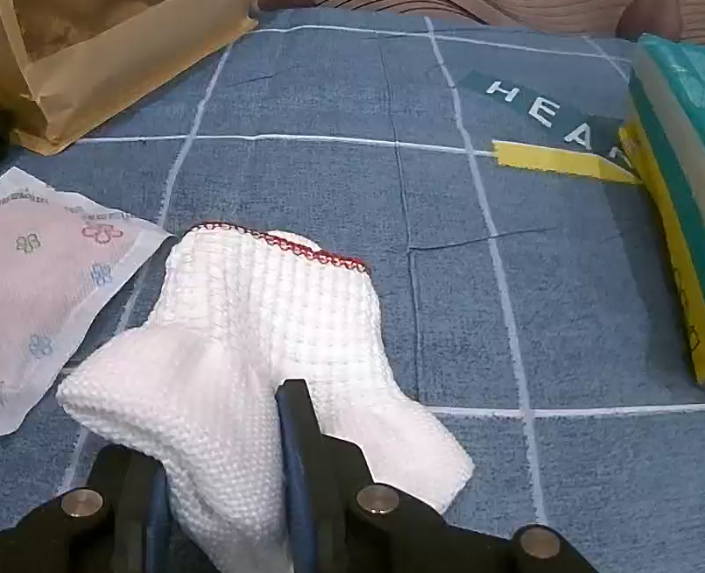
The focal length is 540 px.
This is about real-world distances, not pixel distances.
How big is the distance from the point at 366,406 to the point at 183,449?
54 mm

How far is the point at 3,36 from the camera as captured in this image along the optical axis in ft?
0.54

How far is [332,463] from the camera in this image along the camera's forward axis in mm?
93

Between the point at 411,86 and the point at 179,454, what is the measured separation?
0.23 meters

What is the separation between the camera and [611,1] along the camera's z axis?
0.33 metres

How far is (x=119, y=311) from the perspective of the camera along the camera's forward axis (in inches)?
6.27

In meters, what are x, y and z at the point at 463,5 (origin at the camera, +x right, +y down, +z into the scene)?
(0.089, -0.195, 0.343)

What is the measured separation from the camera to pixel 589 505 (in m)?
0.13

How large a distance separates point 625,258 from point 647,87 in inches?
3.27

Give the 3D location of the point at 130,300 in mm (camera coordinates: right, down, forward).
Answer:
(-71, 5, 162)

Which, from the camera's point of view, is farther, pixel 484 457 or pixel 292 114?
pixel 292 114

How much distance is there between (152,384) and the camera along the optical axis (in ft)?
0.29

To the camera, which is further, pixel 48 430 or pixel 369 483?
pixel 48 430

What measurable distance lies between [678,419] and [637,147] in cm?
13.9

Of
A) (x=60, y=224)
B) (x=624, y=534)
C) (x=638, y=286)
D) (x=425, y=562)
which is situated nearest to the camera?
(x=425, y=562)

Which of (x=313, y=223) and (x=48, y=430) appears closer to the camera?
(x=48, y=430)

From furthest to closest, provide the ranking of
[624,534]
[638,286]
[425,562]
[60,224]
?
[638,286] → [60,224] → [624,534] → [425,562]

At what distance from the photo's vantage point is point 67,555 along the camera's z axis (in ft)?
0.20

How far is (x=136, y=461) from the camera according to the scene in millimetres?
85

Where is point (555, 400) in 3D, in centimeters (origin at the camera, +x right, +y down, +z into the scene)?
(6.3, 3.4, 15.3)

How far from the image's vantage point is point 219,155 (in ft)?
0.71

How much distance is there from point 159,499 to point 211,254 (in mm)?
67

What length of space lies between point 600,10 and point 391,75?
20.0 centimetres
